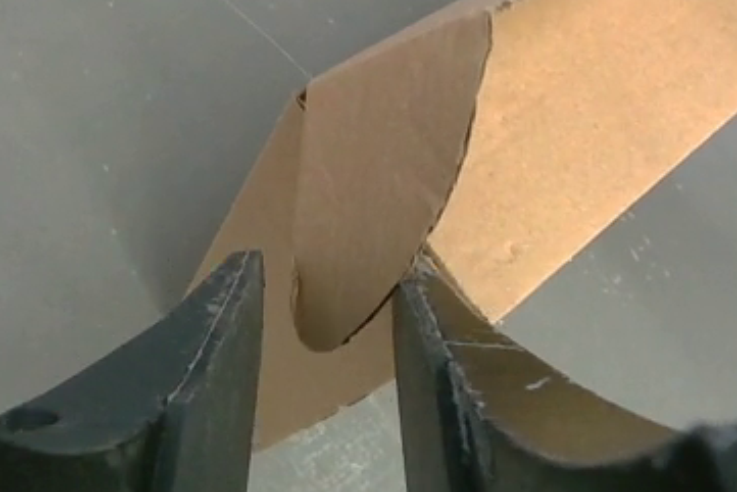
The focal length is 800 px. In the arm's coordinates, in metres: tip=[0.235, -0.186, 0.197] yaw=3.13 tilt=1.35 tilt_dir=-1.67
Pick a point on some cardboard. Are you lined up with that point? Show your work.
Cardboard: at (574, 133)
Going straight down, the gripper lands at: (323, 269)
Gap right in the picture: about 0.062 m
Gap up in the picture: about 0.041 m
Picture right, in the arm's axes = (cos(yaw), sin(yaw)) = (cos(3.13), sin(3.13)) = (-1.000, 0.012)
Picture up, in the arm's axes = (-sin(yaw), cos(yaw)) = (-0.012, -1.000)
Move = gap right * picture right + gap up * picture up = 0.062 * (-1.000, 0.012) + 0.041 * (-0.012, -1.000) = (-0.062, -0.040) m
New position = tip + move = (0.235, -0.186) + (-0.062, -0.040) = (0.173, -0.226) m
Length of the move = sqrt((-0.062)^2 + (-0.040)^2) = 0.074 m
Lined up (within 0.02 m)? 0.074 >= 0.02, so no
